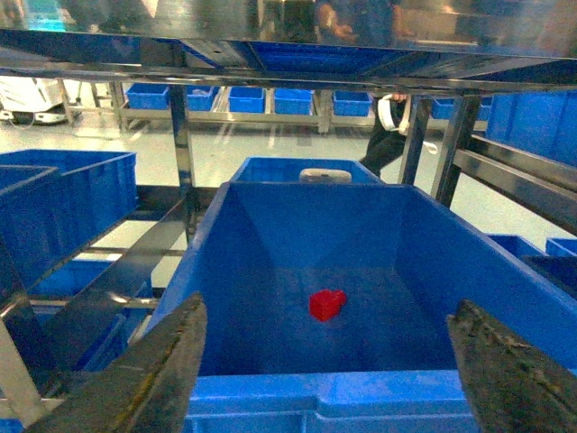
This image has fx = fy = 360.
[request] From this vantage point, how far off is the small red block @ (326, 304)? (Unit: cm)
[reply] 54.7 cm
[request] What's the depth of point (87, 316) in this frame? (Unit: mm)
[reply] 526 mm
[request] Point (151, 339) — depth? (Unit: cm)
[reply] 7.7 cm
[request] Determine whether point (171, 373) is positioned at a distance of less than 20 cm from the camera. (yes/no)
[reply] Yes
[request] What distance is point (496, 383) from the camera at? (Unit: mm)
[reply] 79 mm
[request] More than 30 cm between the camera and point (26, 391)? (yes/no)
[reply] Yes
